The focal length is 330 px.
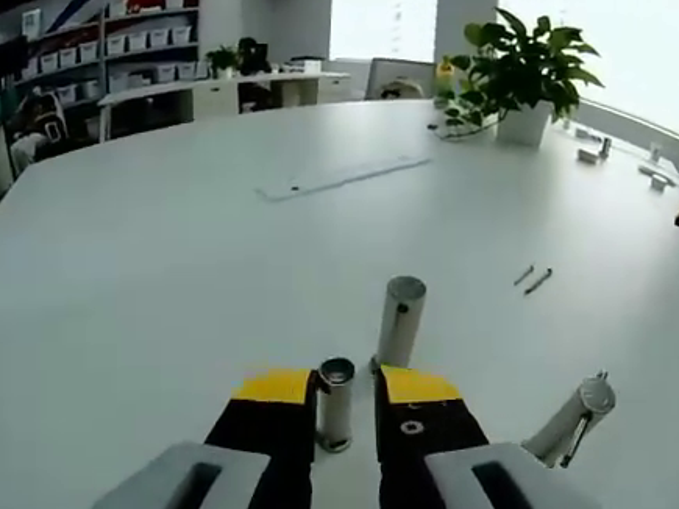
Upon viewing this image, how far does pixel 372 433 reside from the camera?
0.156 meters

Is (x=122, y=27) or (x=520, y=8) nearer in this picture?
(x=520, y=8)

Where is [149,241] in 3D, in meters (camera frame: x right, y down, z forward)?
(-0.194, -0.010, 0.298)

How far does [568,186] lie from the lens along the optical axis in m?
0.490

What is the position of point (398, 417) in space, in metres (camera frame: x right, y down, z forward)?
(0.015, 0.042, 0.077)

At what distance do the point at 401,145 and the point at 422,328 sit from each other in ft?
1.569

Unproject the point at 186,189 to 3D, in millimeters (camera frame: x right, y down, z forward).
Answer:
(-207, -84, 406)

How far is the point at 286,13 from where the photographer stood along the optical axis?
4123 millimetres

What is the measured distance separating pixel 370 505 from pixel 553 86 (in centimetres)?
87.2

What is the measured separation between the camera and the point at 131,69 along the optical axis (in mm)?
3422

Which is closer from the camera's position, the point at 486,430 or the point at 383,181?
the point at 486,430

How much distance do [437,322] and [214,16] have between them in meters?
5.439

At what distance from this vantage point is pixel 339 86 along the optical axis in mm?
3015

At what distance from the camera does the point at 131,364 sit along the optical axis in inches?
6.92

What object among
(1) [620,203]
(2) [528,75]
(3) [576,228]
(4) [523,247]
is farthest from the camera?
(2) [528,75]

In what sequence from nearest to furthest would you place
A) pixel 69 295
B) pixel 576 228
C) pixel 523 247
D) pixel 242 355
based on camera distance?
pixel 242 355 < pixel 69 295 < pixel 523 247 < pixel 576 228

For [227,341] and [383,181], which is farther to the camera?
[383,181]

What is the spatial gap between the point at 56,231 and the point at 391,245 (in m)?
0.400

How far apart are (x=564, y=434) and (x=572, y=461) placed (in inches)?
2.19

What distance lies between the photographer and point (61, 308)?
0.203m

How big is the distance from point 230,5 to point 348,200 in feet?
17.639

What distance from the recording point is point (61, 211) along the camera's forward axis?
34.3cm

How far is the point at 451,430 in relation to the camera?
72 millimetres
